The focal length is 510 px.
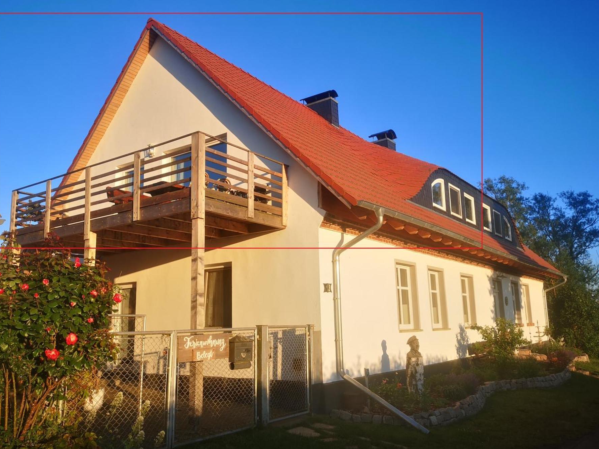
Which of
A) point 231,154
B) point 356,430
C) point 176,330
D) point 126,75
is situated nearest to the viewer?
point 176,330

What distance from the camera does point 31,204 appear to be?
11400 mm

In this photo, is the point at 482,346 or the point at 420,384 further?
the point at 482,346

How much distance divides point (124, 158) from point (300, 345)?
24.7 ft

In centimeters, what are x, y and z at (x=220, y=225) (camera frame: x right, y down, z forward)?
(-144, 2, 924)

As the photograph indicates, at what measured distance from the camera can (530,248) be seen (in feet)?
124

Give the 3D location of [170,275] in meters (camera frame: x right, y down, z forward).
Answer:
(-2.84, 1.11, 11.15)

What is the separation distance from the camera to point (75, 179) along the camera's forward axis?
1405 cm

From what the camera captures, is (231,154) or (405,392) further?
(231,154)

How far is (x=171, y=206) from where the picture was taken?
8.32 meters

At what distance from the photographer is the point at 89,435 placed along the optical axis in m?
4.28

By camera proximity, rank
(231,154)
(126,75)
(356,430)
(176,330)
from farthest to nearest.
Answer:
(126,75) > (231,154) > (356,430) > (176,330)

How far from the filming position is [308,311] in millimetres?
8894

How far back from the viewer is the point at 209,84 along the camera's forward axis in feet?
37.2

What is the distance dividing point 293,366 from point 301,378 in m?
0.26

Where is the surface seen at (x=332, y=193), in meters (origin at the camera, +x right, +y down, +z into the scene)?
(0.58, -0.54, 9.09)

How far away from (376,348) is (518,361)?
5.25 meters

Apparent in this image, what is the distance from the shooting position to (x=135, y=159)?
30.1ft

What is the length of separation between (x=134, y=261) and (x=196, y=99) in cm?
405

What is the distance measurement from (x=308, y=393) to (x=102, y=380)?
3881mm

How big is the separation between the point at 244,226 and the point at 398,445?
4720mm

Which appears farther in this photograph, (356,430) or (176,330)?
(356,430)

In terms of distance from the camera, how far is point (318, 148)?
1082 centimetres
